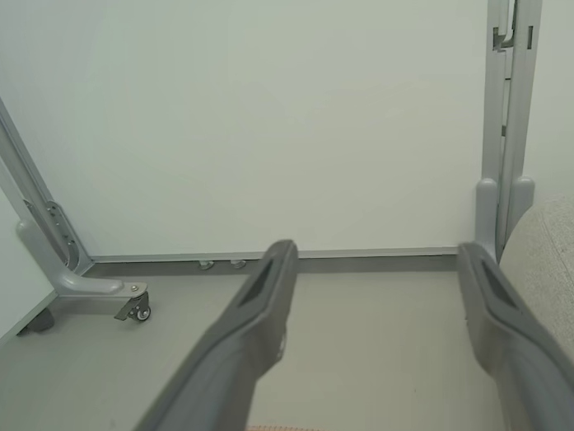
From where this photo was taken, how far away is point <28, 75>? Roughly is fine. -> approx. 88 cm
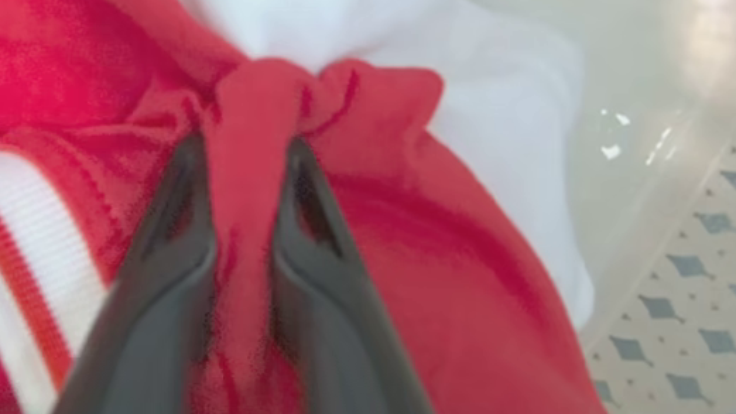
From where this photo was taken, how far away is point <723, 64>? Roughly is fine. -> approx. 20 cm
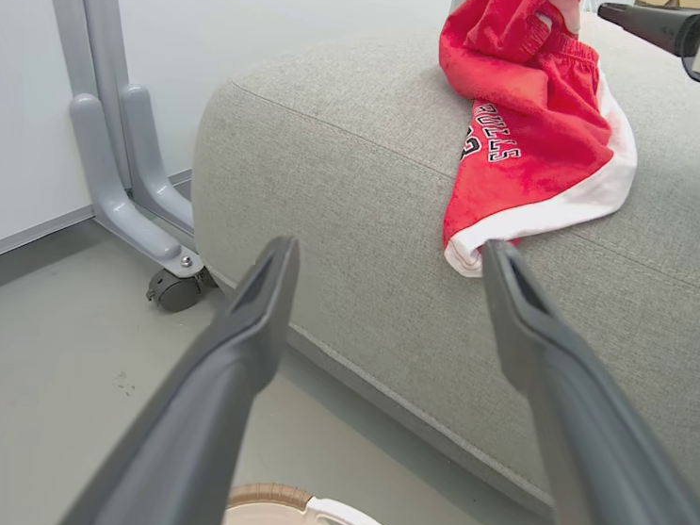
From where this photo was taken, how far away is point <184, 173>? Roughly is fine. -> approx. 77 cm
